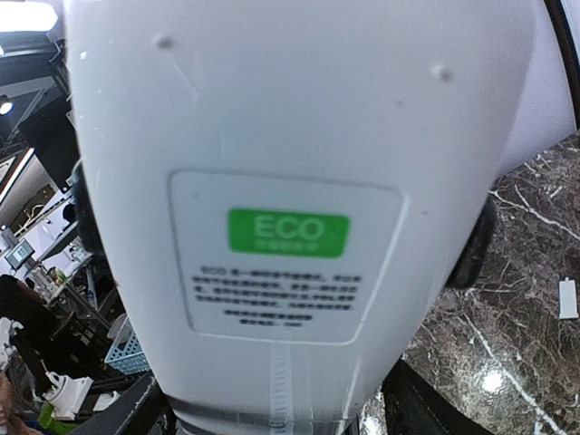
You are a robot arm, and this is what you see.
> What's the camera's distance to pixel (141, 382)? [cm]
7
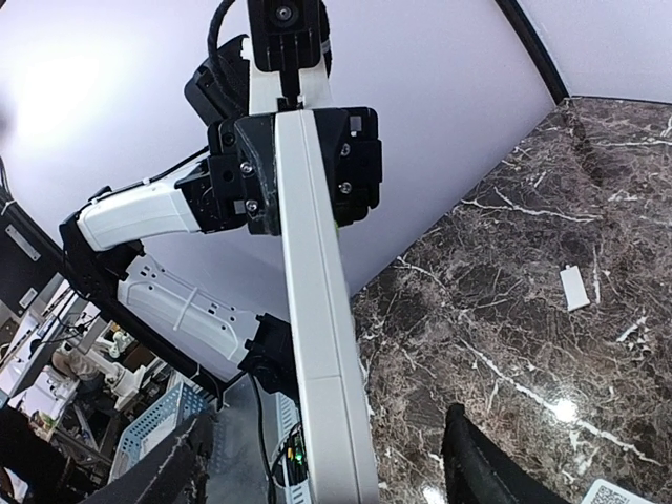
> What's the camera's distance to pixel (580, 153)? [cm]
47
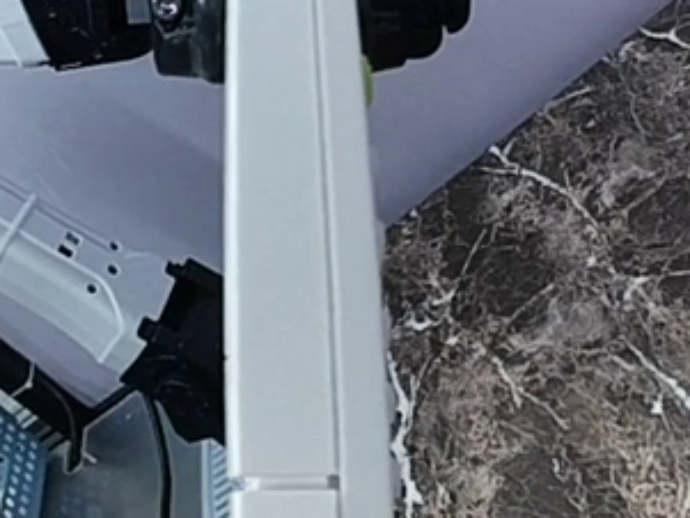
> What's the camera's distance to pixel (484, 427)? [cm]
45
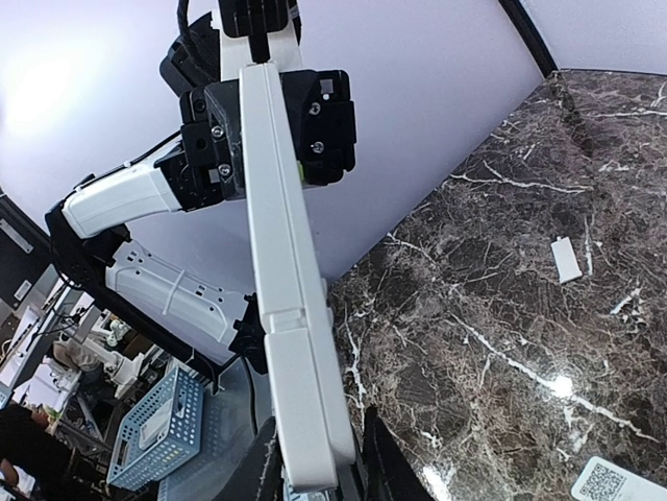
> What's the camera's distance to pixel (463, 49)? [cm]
58
